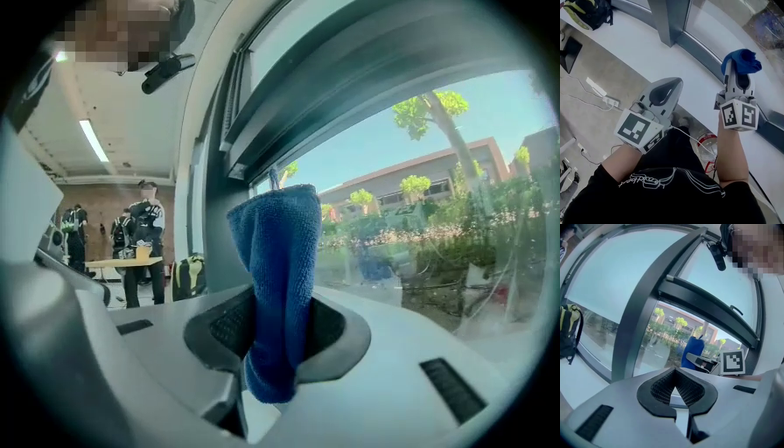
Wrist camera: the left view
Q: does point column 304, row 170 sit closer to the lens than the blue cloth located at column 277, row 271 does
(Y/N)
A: N.
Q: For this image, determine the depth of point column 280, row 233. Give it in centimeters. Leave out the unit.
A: 7.7
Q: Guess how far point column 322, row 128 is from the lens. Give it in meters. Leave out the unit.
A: 0.184
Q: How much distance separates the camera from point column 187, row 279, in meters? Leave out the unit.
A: 0.652
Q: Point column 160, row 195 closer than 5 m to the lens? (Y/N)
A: Y.
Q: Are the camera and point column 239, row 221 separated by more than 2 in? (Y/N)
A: Y.
